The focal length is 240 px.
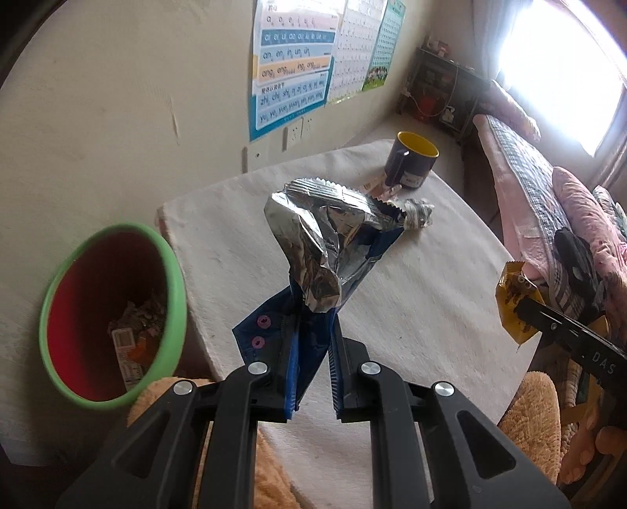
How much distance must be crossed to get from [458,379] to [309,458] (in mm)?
201

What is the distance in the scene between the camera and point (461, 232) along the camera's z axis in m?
0.376

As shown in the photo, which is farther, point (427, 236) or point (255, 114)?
point (255, 114)

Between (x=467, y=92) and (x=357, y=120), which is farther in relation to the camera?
(x=467, y=92)

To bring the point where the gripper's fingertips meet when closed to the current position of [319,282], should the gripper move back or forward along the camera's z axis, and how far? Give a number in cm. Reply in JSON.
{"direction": "back", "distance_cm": 3.0}

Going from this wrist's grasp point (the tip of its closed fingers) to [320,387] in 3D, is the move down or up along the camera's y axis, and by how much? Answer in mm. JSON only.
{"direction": "down", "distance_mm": 88}

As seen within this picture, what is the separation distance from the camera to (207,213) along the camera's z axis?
12.38 inches

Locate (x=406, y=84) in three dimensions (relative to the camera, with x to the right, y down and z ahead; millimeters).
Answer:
(827, -1592, 1579)

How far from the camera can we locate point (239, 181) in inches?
14.07

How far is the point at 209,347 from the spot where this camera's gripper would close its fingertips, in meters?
0.148

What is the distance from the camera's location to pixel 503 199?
616 millimetres

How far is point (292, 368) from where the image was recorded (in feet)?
0.262

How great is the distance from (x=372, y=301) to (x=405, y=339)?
0.201ft

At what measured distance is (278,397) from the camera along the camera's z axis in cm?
6.8

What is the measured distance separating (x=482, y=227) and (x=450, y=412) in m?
0.476

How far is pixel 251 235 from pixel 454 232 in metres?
0.337

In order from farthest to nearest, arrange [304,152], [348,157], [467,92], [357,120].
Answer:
[467,92] > [357,120] > [304,152] > [348,157]

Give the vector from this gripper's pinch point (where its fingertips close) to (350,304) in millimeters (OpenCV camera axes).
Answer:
(44, 11, 145)

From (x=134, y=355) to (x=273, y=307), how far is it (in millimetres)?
302

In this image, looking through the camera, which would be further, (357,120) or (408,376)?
(357,120)

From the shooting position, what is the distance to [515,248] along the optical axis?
45.6 cm

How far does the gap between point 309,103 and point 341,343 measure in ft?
2.518

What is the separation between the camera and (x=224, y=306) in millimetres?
249

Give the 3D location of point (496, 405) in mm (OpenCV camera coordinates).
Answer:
(256, 198, 218)

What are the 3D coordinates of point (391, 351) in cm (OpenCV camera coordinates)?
(8.9, 9.8, 25.1)

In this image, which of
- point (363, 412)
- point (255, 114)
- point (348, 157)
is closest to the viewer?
point (363, 412)

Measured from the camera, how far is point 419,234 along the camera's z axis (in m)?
0.354
